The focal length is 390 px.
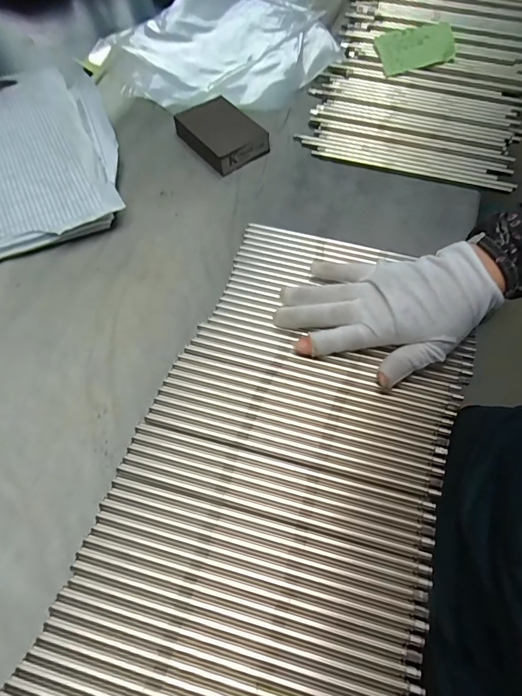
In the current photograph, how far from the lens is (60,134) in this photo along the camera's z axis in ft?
1.554

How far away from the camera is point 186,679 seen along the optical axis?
0.761ft

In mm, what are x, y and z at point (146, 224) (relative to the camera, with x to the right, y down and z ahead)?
(-118, -129, 421)

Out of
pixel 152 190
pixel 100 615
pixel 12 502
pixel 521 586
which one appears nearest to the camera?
pixel 521 586

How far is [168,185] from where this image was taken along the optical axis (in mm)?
448

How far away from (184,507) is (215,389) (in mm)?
89

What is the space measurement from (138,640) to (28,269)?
0.332 metres

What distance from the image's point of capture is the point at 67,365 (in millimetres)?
344

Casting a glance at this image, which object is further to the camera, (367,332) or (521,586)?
(367,332)

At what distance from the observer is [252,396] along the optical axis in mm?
313

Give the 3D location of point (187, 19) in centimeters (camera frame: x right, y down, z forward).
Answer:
(-11.1, -50.9, 62.3)

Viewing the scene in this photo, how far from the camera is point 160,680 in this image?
232 mm

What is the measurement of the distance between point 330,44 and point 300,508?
641 mm

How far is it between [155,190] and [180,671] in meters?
0.430

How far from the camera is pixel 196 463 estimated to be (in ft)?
0.956

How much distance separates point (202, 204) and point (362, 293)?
21.4 centimetres

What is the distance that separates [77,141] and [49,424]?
1.079 feet

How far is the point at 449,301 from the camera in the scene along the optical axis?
0.930ft

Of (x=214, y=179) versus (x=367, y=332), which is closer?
(x=367, y=332)

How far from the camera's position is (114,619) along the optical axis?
250 millimetres

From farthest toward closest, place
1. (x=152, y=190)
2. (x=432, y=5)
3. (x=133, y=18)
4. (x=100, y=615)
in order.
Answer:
(x=133, y=18) → (x=432, y=5) → (x=152, y=190) → (x=100, y=615)

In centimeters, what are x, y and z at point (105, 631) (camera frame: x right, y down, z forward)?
(-9.5, 17.4, 24.7)

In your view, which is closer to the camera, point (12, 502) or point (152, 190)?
point (12, 502)
